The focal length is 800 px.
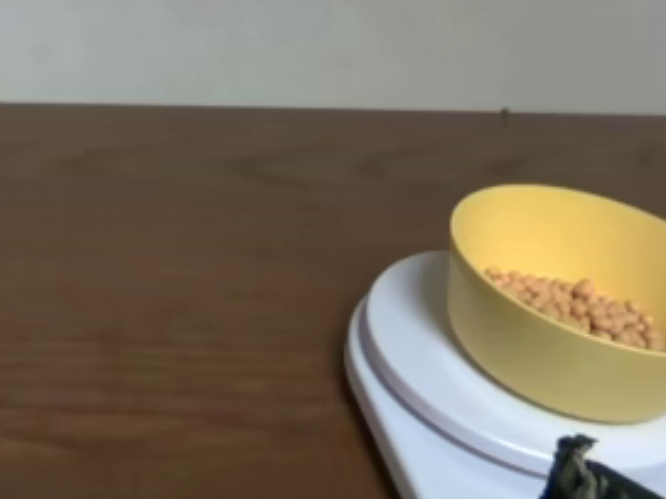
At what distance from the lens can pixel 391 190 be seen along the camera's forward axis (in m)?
0.56

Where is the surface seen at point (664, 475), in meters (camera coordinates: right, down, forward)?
(0.123, 0.086, 0.337)

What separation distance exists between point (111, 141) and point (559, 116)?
40.0 centimetres

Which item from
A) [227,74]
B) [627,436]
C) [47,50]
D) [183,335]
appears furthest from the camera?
[227,74]

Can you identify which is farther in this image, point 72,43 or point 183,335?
point 72,43

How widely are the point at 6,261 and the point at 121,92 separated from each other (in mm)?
228

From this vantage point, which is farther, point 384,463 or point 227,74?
point 227,74

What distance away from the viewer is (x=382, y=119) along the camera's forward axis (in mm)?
665

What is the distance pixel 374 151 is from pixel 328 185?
7.5 cm

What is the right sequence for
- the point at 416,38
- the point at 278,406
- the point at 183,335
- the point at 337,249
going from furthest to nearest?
1. the point at 416,38
2. the point at 337,249
3. the point at 183,335
4. the point at 278,406

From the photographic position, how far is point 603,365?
0.999ft

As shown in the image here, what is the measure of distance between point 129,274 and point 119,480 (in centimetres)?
13.9

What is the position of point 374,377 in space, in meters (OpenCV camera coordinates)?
(0.016, 0.054, 0.349)

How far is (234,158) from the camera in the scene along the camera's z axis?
1.822 ft

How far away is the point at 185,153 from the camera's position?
0.55m

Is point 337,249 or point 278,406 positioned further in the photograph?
point 337,249

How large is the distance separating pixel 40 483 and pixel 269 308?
0.517ft

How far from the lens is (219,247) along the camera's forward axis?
0.46 metres

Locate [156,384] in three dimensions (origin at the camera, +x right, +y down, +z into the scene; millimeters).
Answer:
(-79, 60, 350)

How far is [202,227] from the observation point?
47.0 centimetres

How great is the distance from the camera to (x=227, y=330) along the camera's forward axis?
0.39 metres

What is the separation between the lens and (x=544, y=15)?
0.68 m

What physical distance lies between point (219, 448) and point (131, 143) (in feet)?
0.93
